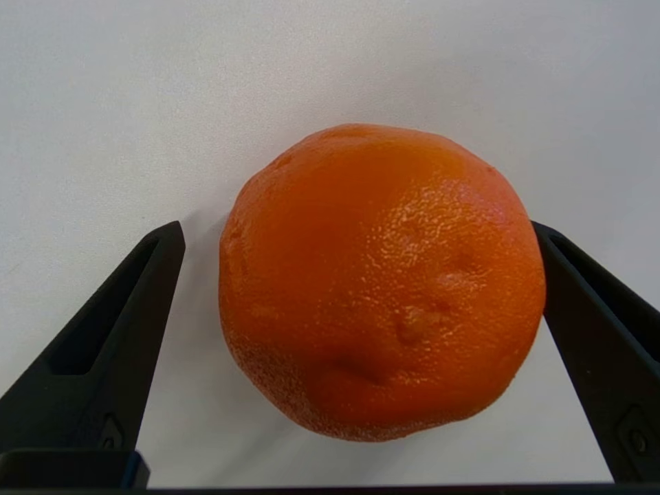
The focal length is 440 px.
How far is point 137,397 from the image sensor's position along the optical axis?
87 mm

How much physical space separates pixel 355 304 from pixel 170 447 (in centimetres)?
11.2

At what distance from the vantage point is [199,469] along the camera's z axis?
15.3 cm

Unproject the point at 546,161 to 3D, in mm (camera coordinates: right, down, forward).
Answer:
(75, -30, 155)

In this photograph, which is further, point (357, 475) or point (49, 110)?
point (357, 475)

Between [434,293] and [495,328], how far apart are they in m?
0.014

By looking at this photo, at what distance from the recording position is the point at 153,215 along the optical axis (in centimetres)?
13.5

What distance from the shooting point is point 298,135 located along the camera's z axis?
139 millimetres

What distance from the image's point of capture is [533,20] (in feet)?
0.477

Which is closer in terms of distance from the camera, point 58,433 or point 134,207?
point 58,433

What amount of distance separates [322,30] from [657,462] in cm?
13.1

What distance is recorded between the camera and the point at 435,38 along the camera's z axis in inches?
5.54

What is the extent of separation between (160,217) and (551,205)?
133 millimetres

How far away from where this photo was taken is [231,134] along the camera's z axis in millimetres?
135

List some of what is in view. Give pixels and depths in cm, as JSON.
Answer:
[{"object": "orange", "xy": [381, 282], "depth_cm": 7.5}]

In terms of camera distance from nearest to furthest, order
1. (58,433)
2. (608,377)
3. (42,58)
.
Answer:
(58,433) < (608,377) < (42,58)

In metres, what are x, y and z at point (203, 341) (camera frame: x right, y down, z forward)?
(-0.041, 0.031, 0.145)

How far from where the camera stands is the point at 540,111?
152mm
